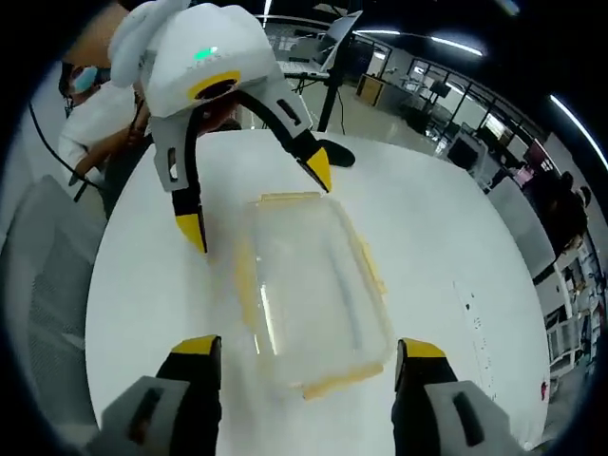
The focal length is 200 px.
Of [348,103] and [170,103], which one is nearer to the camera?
[170,103]

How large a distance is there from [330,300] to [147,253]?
24.6 cm

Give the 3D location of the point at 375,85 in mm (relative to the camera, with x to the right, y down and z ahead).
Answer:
(1562, -3544, 3196)

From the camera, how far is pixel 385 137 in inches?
99.97

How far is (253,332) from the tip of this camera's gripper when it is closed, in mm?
96

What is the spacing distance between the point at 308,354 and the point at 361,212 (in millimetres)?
233

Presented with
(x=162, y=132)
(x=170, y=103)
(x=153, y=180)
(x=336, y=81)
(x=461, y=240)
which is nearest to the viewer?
(x=170, y=103)

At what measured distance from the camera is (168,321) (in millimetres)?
171

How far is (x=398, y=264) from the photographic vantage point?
274 mm

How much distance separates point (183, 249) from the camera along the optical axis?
0.223 metres

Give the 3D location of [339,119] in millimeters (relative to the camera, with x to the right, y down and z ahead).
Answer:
(501, -1834, 2492)

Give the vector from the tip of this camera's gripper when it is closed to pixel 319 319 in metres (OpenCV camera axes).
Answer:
(0.004, 0.028, 0.083)

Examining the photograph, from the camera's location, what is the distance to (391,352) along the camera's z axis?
19.9 cm

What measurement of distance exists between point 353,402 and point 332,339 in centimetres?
7.9

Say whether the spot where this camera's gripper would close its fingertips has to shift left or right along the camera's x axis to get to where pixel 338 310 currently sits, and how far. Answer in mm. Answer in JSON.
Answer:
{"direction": "right", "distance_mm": 27}

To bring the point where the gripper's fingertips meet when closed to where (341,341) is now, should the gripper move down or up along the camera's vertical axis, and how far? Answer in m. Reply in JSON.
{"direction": "down", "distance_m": 0.052}

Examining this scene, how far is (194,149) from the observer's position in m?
0.129

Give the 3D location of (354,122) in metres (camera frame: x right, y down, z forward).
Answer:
(0.762, -1.886, 2.607)

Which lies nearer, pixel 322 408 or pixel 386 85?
pixel 322 408

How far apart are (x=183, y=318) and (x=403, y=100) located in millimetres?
5237

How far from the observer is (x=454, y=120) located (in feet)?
9.591

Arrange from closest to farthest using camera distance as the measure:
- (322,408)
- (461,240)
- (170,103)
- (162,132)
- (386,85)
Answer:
(170,103) < (162,132) < (322,408) < (461,240) < (386,85)

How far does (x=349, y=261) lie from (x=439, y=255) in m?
0.192

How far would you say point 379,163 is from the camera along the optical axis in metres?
0.439

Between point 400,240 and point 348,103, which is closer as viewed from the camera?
point 400,240

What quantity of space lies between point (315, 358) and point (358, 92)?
5535mm

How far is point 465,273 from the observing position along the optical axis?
298mm
